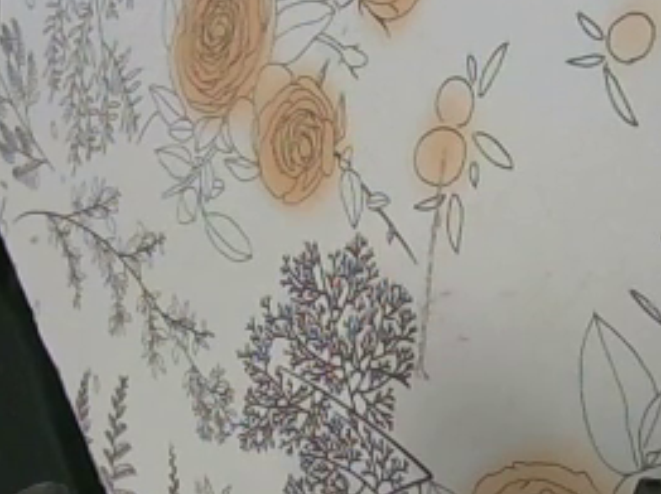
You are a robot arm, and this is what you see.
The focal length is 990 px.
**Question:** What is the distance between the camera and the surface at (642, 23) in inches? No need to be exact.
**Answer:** 6

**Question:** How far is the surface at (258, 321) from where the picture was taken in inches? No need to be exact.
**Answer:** 9

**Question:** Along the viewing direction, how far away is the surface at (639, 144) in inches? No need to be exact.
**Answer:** 6

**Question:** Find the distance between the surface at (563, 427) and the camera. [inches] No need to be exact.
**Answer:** 6

